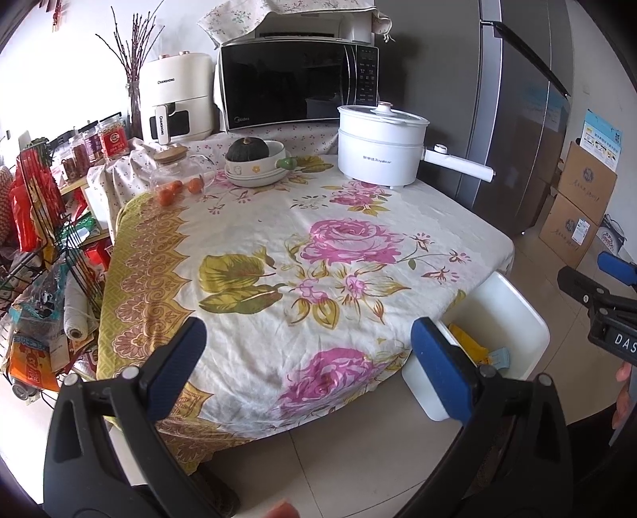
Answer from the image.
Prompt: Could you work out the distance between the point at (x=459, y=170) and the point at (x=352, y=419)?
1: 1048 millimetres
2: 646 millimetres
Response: 2

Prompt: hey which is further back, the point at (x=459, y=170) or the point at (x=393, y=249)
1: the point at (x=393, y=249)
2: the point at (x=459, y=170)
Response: 2

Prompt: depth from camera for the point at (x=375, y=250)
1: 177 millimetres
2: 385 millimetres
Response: 2

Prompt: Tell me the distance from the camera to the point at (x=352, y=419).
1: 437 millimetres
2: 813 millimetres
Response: 1

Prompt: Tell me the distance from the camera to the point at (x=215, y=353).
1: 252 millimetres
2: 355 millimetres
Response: 1

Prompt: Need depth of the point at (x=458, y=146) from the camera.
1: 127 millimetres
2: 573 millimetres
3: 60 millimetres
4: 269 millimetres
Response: 2

